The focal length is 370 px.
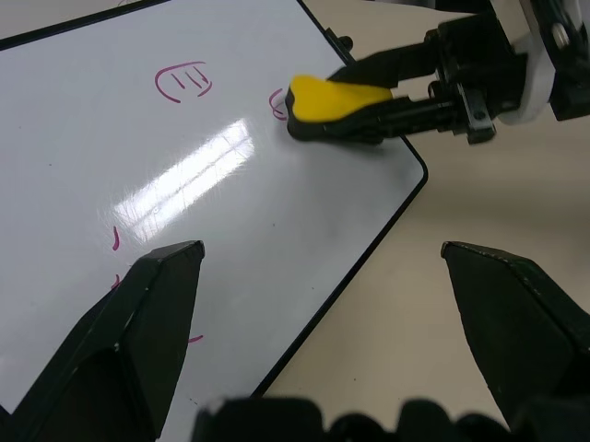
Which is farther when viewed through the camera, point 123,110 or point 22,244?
point 123,110

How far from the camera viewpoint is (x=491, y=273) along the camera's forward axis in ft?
0.267

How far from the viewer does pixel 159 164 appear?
180mm

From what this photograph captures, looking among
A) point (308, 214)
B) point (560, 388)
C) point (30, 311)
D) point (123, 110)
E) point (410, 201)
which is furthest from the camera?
point (410, 201)

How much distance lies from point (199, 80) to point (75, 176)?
0.089m

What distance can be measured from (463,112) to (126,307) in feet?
0.604

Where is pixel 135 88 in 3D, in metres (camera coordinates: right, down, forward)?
(-0.082, -0.069, 0.187)

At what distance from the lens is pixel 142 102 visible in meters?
0.186

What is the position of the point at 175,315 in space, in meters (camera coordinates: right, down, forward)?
(-0.026, 0.021, 0.081)

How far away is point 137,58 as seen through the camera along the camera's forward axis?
0.193 m

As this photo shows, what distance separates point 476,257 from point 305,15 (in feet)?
0.819

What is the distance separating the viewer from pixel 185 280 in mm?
89

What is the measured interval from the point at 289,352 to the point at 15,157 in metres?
0.151

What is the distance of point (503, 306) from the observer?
0.250 feet

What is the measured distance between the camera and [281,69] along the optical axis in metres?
0.242

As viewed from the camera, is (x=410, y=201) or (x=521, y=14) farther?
(x=410, y=201)

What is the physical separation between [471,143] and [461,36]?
0.057m

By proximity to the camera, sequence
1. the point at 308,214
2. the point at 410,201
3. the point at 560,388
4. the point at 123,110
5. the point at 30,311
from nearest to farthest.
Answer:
the point at 560,388 < the point at 30,311 < the point at 123,110 < the point at 308,214 < the point at 410,201

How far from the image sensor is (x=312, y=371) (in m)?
0.186

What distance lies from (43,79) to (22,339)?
0.378 ft

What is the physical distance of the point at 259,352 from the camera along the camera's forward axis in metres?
0.176

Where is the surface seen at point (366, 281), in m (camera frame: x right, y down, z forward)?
(0.044, 0.036, 0.225)

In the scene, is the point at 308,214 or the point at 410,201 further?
the point at 410,201
